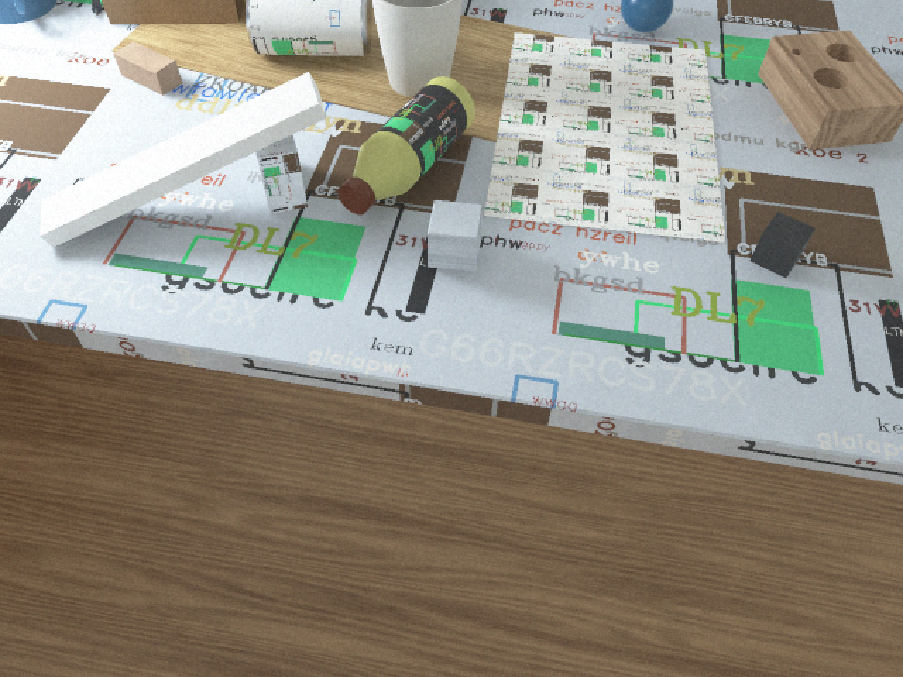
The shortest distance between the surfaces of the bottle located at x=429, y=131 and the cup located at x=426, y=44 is 3 centimeters.
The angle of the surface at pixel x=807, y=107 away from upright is 0°.
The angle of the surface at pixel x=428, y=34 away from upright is 6°.
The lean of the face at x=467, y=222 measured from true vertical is 90°.
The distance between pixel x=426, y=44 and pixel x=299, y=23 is 15 centimeters.
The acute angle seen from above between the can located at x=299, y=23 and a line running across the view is 1°.
